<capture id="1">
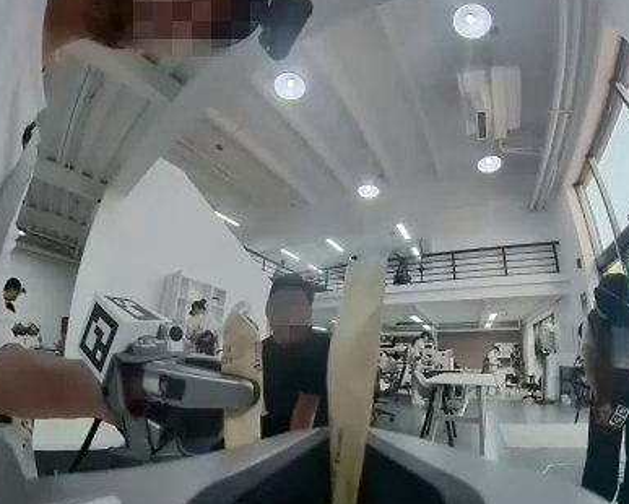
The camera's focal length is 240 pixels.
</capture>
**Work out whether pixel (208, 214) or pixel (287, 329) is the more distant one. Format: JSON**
{"result": "pixel (208, 214)"}

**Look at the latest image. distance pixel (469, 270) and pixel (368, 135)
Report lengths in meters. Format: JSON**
{"result_m": 3.95}

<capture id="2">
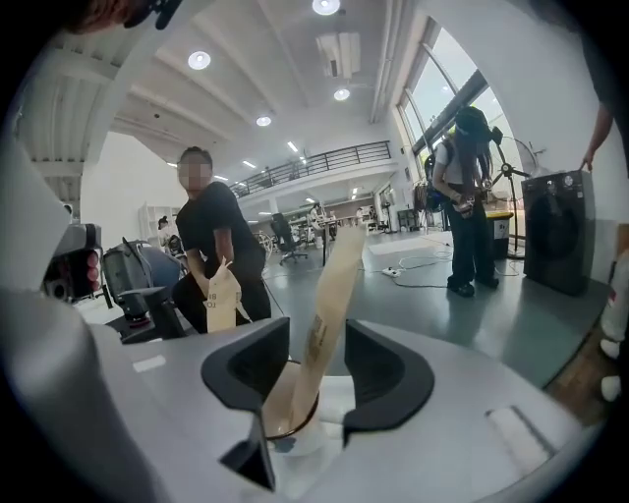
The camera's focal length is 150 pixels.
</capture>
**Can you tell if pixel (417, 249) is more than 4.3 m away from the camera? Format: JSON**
{"result": false}

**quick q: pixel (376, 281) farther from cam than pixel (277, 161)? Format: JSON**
{"result": false}

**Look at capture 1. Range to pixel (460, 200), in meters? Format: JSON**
{"result_m": 6.02}

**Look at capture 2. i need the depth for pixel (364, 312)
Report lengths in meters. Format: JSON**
{"result_m": 1.01}

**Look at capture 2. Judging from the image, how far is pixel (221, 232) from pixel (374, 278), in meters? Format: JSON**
{"result_m": 1.52}

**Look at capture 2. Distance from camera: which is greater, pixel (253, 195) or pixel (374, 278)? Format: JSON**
{"result": "pixel (253, 195)"}

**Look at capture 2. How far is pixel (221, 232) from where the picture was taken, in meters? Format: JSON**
{"result_m": 0.69}

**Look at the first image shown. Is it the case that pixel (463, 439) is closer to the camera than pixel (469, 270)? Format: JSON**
{"result": true}

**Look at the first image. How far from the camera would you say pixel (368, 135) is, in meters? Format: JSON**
{"result_m": 5.38}

